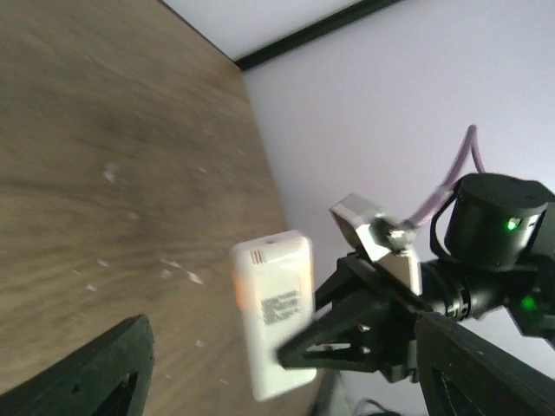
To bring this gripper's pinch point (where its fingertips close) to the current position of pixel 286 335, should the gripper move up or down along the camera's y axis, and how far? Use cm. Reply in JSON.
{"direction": "down", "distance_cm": 5.3}

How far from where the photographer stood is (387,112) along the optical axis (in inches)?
29.75

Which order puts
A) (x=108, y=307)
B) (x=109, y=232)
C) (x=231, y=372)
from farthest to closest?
(x=231, y=372) → (x=109, y=232) → (x=108, y=307)

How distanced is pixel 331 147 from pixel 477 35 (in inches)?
14.66

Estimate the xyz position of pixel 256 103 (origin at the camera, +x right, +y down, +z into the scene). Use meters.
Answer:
(-0.061, -0.264, 0.833)

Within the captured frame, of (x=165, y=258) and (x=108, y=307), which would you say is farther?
(x=165, y=258)

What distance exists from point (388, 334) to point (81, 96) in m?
0.324

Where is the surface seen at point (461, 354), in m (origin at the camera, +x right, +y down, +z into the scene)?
(0.038, 0.030, 0.070)

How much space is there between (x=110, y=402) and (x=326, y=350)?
18.8cm

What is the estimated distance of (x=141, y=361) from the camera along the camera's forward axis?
0.296 feet

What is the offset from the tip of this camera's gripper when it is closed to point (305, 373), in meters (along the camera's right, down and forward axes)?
(0.018, 0.086, 0.156)

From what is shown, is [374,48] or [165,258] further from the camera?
[374,48]

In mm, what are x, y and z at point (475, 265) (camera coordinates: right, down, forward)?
(155, 44, 269)

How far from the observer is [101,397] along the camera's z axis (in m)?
0.072

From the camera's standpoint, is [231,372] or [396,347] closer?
[396,347]

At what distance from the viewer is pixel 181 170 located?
0.417 m

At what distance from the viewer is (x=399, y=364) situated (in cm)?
24.3

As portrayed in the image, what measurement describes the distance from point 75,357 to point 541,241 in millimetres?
304

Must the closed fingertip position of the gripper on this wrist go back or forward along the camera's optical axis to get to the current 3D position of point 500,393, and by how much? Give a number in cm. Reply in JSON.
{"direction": "back", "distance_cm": 3.6}

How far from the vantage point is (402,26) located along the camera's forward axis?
0.736 m

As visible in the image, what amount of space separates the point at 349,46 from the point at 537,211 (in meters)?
0.659

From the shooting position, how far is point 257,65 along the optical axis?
83.3 centimetres

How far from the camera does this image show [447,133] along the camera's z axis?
2.369 ft

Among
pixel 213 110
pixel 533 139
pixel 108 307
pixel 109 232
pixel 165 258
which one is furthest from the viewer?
pixel 533 139

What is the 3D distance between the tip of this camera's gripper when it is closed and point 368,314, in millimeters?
155

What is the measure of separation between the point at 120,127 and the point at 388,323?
0.994 ft

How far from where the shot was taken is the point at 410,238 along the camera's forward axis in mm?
236
